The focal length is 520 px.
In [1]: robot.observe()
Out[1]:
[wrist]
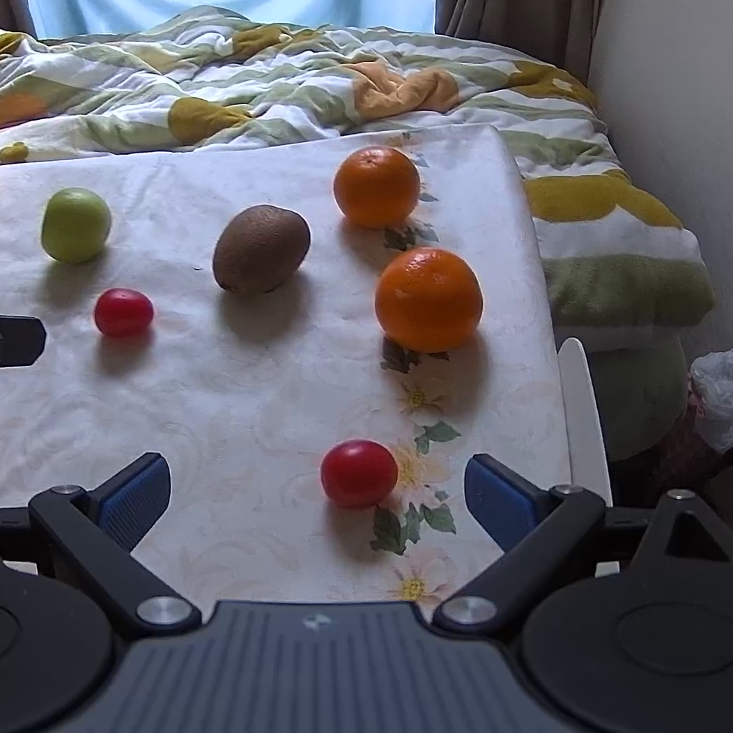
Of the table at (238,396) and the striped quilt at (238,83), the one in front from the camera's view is the table.
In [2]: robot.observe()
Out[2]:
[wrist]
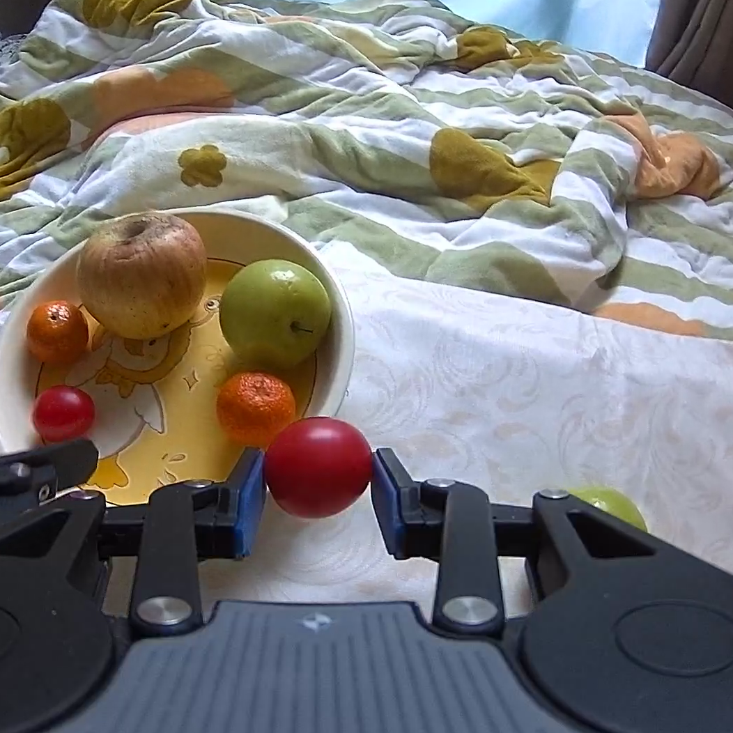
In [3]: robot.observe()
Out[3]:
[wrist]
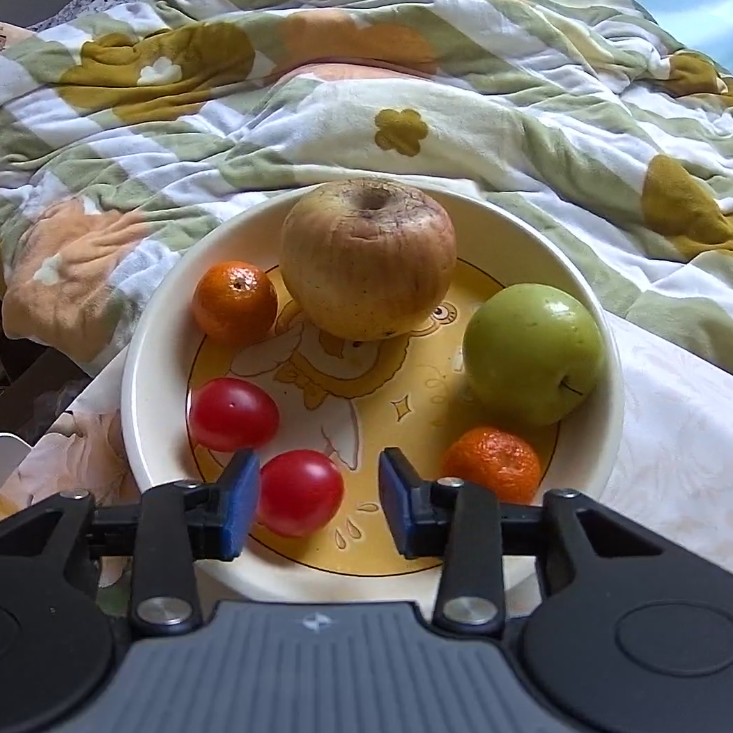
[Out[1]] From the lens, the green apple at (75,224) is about 30.7 cm away.
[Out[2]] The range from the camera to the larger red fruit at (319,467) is 13.4 cm.
